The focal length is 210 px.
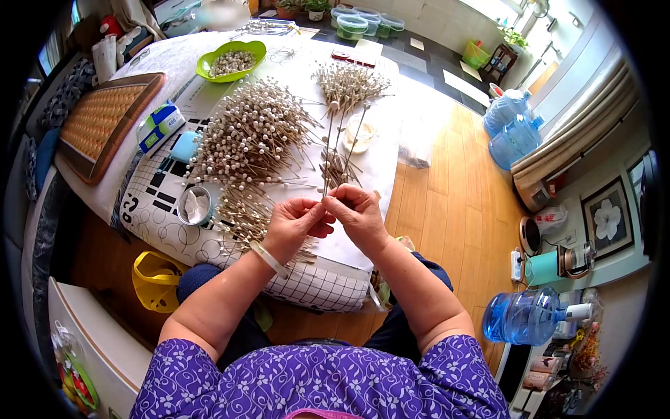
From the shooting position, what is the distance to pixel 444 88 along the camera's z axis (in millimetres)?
1382

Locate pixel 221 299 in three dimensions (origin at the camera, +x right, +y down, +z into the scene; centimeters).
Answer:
(-15.8, 13.4, 25.9)

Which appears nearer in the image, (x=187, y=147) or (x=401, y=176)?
(x=187, y=147)

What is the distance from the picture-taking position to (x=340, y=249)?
1.375 ft

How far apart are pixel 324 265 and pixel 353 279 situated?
0.214 feet

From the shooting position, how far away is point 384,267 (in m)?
0.302

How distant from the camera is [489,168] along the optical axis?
1094 mm

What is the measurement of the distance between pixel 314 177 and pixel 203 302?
32.8cm

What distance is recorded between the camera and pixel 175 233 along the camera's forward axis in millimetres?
375

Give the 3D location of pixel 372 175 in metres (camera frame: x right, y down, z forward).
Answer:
(0.095, -0.070, 0.485)

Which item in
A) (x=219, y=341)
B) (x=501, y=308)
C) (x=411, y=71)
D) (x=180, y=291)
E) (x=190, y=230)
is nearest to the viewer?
(x=219, y=341)

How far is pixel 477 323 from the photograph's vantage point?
2.464 ft

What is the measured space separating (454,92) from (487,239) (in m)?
1.229

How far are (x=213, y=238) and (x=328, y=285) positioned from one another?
0.249 m

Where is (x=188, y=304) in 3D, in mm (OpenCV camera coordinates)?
(-212, 146, 241)

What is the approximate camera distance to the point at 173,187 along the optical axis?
15.96 inches

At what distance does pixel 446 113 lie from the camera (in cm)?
119.1

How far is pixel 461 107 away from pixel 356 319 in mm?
1566

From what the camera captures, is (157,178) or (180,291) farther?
(157,178)

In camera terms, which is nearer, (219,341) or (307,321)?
(219,341)

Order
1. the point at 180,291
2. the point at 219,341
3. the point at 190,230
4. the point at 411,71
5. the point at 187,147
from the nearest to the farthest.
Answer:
the point at 219,341
the point at 180,291
the point at 190,230
the point at 187,147
the point at 411,71

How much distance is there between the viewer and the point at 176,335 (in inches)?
7.72

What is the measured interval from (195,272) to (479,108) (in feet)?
6.778
